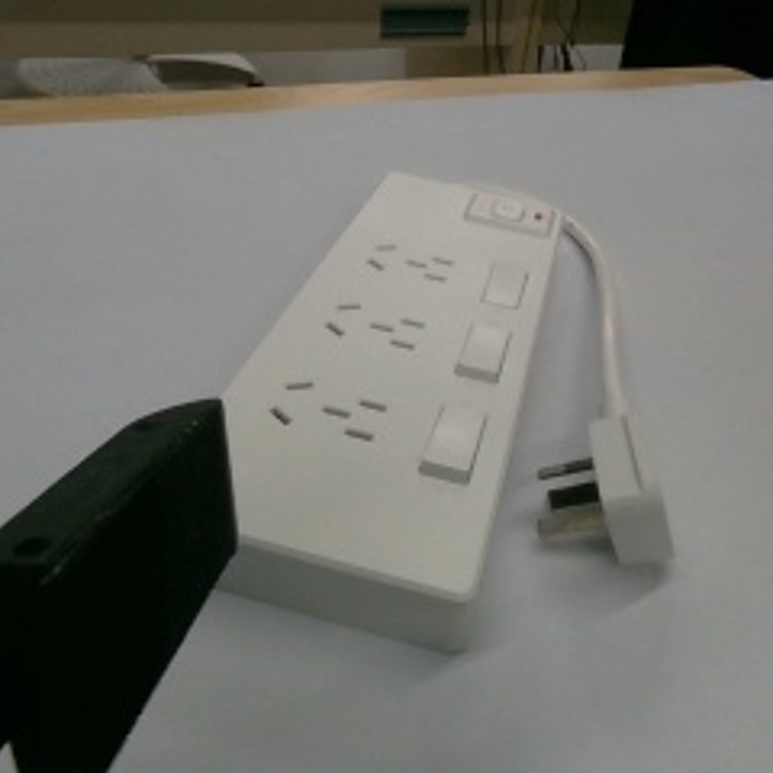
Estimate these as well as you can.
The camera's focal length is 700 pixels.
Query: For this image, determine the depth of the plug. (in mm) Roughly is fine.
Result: 189mm
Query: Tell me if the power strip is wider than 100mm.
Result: No
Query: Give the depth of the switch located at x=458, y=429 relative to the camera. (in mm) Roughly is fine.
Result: 205mm
